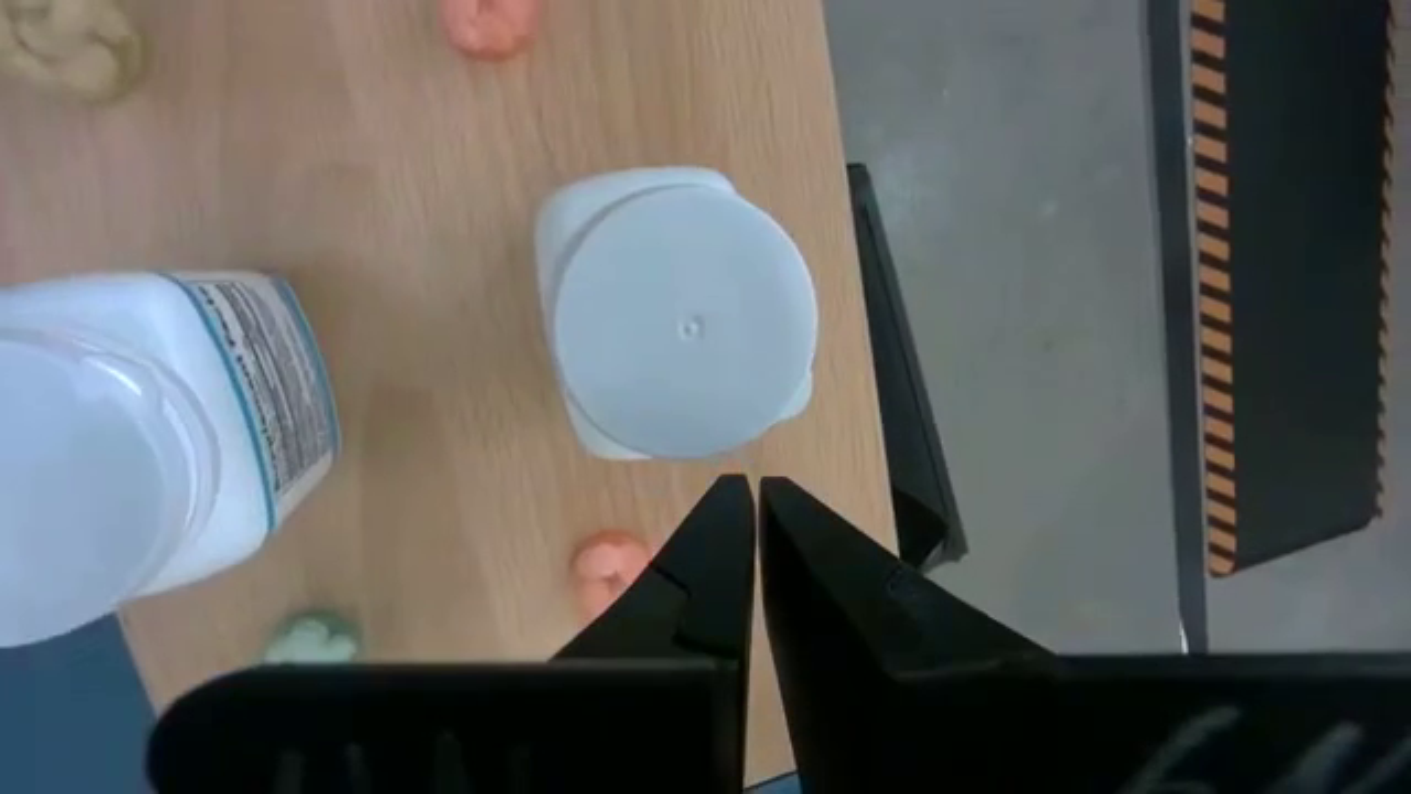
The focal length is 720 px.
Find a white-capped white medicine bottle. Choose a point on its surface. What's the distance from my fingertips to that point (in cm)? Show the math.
Where the fingertips would meet: at (769, 513), depth ≈ 10.9 cm
White-capped white medicine bottle: at (680, 314), depth ≈ 10.5 cm
Ahead = object depth - fingertip depth = 10.5 - 10.9 = -0.4 cm
Right of the fingertips ≈ -1.3 cm
Down from the fingertips ≈ -3.0 cm
Straight-line distance = sqrt(ahead^2 + right^2 + down^2) = sqrt((-0.4)^2 + (-1.3)^2 + (-3.0)^2) = 3.3 cm
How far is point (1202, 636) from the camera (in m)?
1.62
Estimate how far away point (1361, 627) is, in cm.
174.5
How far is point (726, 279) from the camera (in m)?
0.10
